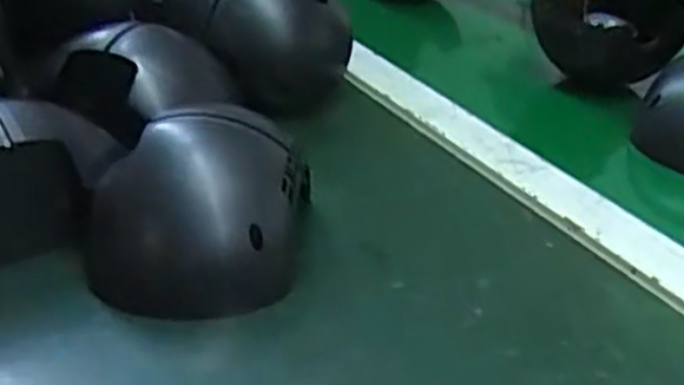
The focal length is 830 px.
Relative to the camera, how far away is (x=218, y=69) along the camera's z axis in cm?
51.1

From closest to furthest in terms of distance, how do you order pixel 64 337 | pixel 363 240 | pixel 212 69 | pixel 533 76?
pixel 64 337 < pixel 363 240 < pixel 212 69 < pixel 533 76

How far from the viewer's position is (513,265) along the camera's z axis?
1.359 ft

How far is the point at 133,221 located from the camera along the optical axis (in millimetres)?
393

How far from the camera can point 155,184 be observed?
0.393m

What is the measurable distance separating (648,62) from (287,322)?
15.14 inches

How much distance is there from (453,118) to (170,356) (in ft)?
0.905

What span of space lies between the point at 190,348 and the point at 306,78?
9.03 inches

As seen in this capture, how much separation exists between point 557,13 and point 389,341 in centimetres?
35.6

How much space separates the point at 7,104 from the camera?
1.312ft

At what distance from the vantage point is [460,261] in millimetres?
420

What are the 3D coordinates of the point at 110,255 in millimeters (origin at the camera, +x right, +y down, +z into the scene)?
(-104, 28, 390)

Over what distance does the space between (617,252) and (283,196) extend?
7.15 inches

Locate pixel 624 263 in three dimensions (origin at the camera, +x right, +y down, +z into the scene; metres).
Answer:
(0.150, 0.038, 0.428)

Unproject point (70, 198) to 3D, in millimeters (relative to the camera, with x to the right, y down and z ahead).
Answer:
(-120, 2, 385)

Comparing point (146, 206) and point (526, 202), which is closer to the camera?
point (146, 206)

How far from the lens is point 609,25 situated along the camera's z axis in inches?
23.17

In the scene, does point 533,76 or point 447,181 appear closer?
point 447,181

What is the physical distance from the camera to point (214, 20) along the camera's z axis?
53.7cm

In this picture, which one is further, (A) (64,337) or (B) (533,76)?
(B) (533,76)

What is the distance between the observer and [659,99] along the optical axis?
544mm

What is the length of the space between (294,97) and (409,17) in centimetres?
33.9

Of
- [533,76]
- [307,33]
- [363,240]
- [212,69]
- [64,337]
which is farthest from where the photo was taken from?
[533,76]
